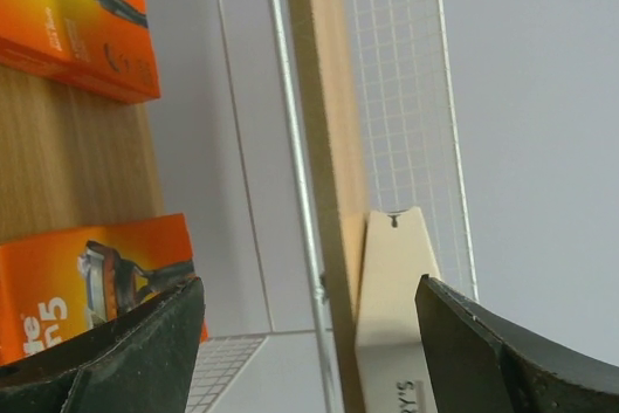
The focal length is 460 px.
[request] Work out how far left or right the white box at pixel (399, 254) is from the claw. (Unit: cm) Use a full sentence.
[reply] The lateral offset of the white box from the gripper fingertips is 4.4 centimetres to the right.
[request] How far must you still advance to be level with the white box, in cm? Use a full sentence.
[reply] The approach-axis offset between the TCP and the white box is 5.6 centimetres.
